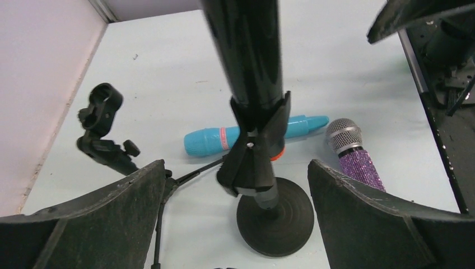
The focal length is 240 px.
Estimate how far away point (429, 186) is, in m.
0.327
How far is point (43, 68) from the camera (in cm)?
52.2
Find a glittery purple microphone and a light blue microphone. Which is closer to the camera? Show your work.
Glittery purple microphone: at (343, 131), depth ≈ 34.4 cm
Light blue microphone: at (208, 141), depth ≈ 38.5 cm
Depths: 34.4 < 38.5
Closer to the camera: glittery purple microphone
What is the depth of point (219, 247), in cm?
34.3
